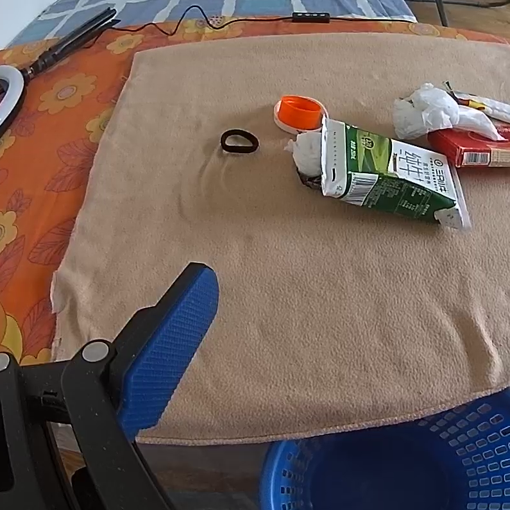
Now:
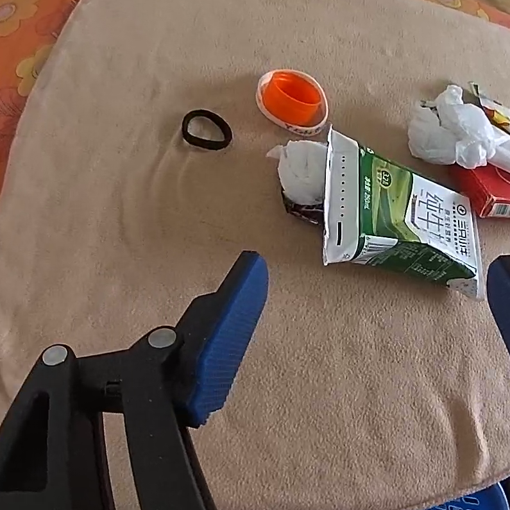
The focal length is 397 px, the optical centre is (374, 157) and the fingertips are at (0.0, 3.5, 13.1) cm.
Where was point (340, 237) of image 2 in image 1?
[334, 176]
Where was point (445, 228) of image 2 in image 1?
[424, 175]
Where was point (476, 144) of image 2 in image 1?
[437, 110]
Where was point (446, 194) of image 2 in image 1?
[423, 152]
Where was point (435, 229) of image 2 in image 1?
[416, 176]
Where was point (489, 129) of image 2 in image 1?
[450, 101]
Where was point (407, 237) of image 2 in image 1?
[387, 175]
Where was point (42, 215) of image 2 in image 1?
[118, 210]
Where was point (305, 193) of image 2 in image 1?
[312, 165]
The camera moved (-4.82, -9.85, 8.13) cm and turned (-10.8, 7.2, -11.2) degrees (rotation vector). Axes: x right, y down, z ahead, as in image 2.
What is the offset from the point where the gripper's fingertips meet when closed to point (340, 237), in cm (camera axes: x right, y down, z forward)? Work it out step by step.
Match in image 1: (334, 176)
Lens distortion: small
Corrected for the turn = (334, 176) rotated by (10.8, -7.2, 11.2) degrees = (287, 87)
Shift in y = 87 - 237 = -150 px
Pixels from centre = 87 - 157 = -70 px
Depth = (focal length * move down - pixels from centre * move ahead) / shift = (397 * (-9.85) - (-70) * 8.13) / (-150) = (-3910.45 - (-569.1)) / (-150) = -3341.35 / (-150) = 22.3 cm
Right of the camera = (x - centre x) * depth / focal length = (340 - 374) * 22.3 / 397 = -1.9 cm
Down from the camera = (y - centre y) * depth / focal length = (237 - 157) * 22.3 / 397 = 4.5 cm
Offset = (right, down, depth) - fingertips = (-1.9, 4.5, 22.3) - (0.0, 3.5, 13.1) = (-1.9, 1.0, 9.2) cm
Would closing now pinch that exact spot? no
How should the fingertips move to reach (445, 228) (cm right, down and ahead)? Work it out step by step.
Match in image 1: (424, 175)
Lens distortion: small
Corrected for the turn = (424, 175) rotated by (10.8, -7.2, 11.2) degrees = (377, 105)
Shift in y = 105 - 228 = -123 px
Pixels from centre = 105 - 157 = -52 px
Depth = (focal length * move down - pixels from centre * move ahead) / shift = (397 * (-9.85) - (-52) * 8.13) / (-123) = (-3910.45 - (-422.76)) / (-123) = -3487.69 / (-123) = 28.4 cm
Right of the camera ≈ 5.2 cm
Down from the camera ≈ 5.2 cm
Offset = (right, down, depth) - fingertips = (5.2, 5.2, 28.4) - (0.0, 3.5, 13.1) = (5.2, 1.7, 15.3) cm
Would closing now pinch that exact spot? no
